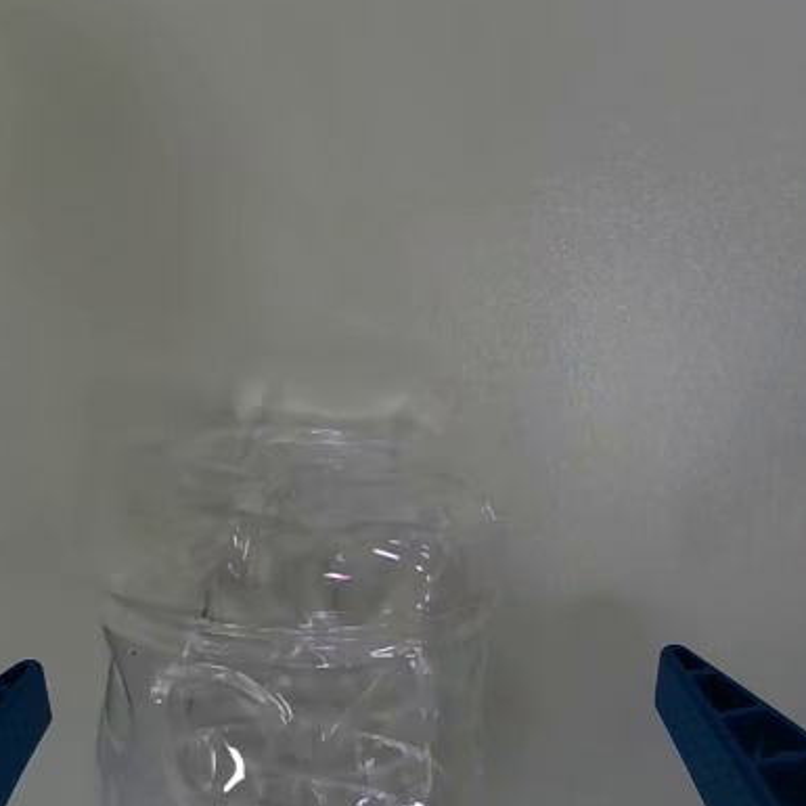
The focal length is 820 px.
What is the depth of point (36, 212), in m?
0.153
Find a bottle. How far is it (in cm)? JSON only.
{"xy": [287, 744], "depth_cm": 16.3}
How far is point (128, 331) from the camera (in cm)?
15.5
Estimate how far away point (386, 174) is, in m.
0.148
